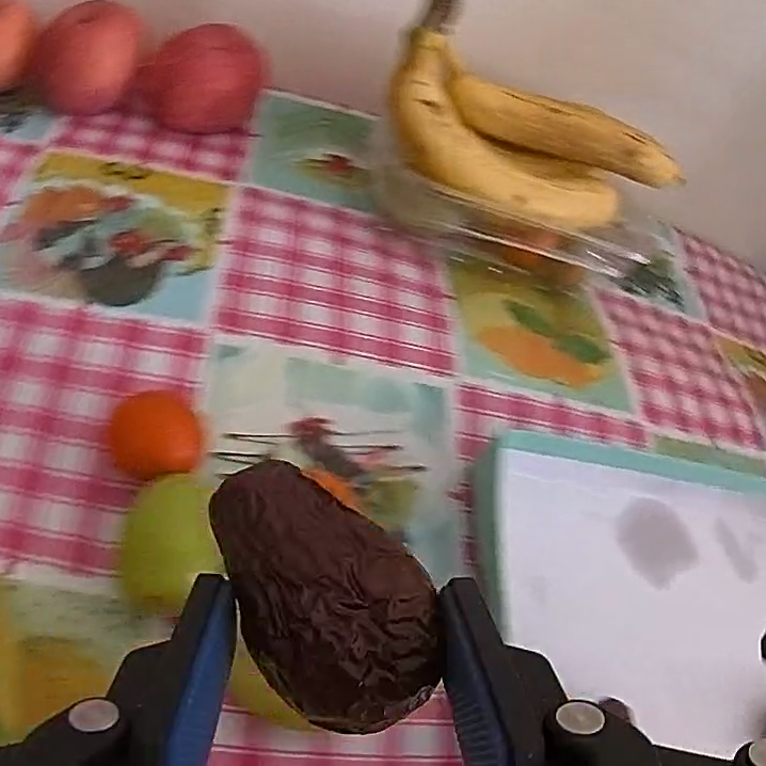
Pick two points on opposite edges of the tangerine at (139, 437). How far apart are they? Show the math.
True span ≈ 3.8 cm
Edges: (106, 445), (202, 423)
Span in pixels = √((202 − 106)² + (445 − 423)²) = 98 px
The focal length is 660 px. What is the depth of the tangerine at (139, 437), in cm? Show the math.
Depth = focal length × true span ÷ span in pixels = 660 × 3.8 ÷ 98 = 25.6 cm
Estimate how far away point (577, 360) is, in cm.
36.5
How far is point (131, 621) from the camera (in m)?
0.23
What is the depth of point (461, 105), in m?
0.35
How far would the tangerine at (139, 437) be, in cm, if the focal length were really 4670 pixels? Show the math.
Depth = focal length × true span ÷ span in pixels = 4670 × 3.8 ÷ 98 = 181.1 cm
